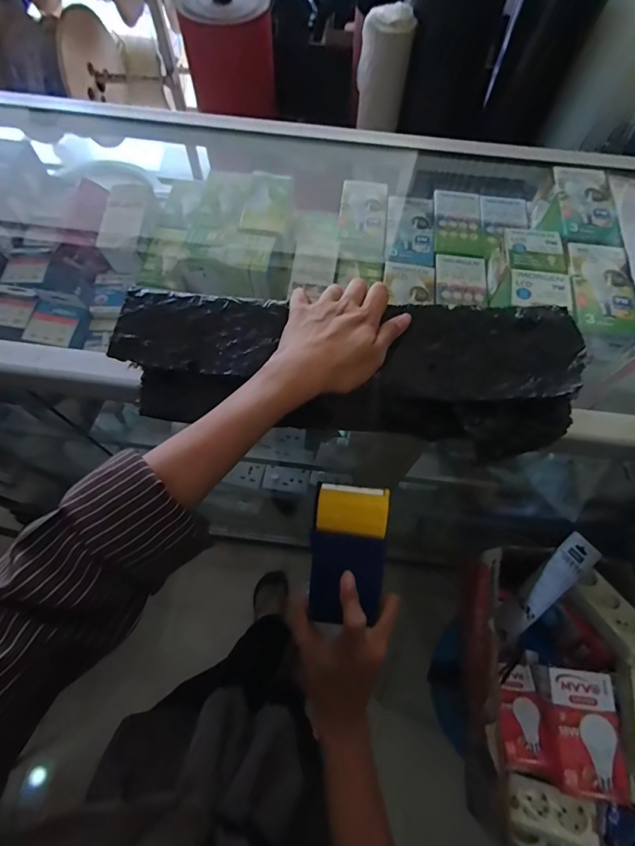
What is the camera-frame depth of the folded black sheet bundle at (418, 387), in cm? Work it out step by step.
Opposite edges: (105, 353), (582, 375)
True size parallel to the image plane ≈ 39.7 cm
Apparent size = sqrt((582 - 105)^2 + (375 - 353)^2) = 478 px
Focal length ≈ 410 px
Distance = focal length * true size / apparent size = 410 * 39.7 / 478 = 34.1 cm
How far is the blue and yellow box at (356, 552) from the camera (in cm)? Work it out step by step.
Opposite edges: (352, 486), (340, 624)
True size parallel to the image plane ≈ 11.5 cm
Apparent size = sqrt((352 - 340)^2 + (624 - 486)^2) = 139 px
Distance = focal length * true size / apparent size = 410 * 11.5 / 139 = 33.9 cm
